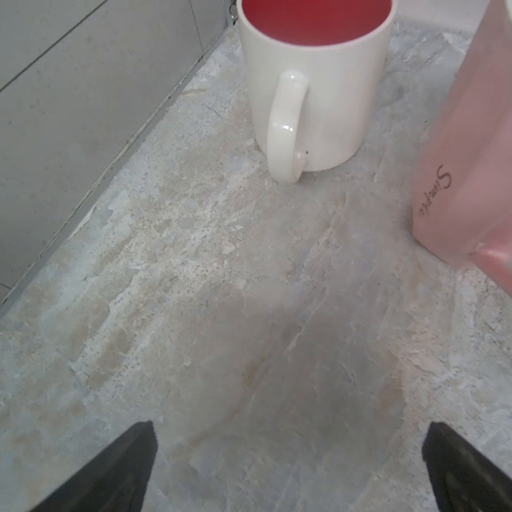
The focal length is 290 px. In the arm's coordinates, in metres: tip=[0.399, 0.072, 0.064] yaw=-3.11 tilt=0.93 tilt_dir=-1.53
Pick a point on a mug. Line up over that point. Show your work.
Mug: pixel (290, 61)
Going straight down, the gripper lands at: (287, 435)
Error right in the picture ~ 0.003 m
Error up in the picture ~ 0.150 m
Picture right, in the arm's axes = (cos(yaw), sin(yaw)) = (cos(-3.11), sin(-3.11)) = (-1.000, -0.032)
Picture up, in the arm's axes = (-sin(yaw), cos(yaw)) = (0.032, -1.000)
Move = error right * picture right + error up * picture up = 0.003 * (-1.000, -0.032) + 0.150 * (0.032, -1.000) = (0.002, -0.150) m
New position = tip + move = (0.399, 0.072) + (0.002, -0.150) = (0.401, -0.078) m
Length of the move = sqrt(0.002**2 + (-0.150)**2) = 0.150 m
Lined up before the move (within 0.02 m)? 0.150 >= 0.02, so no
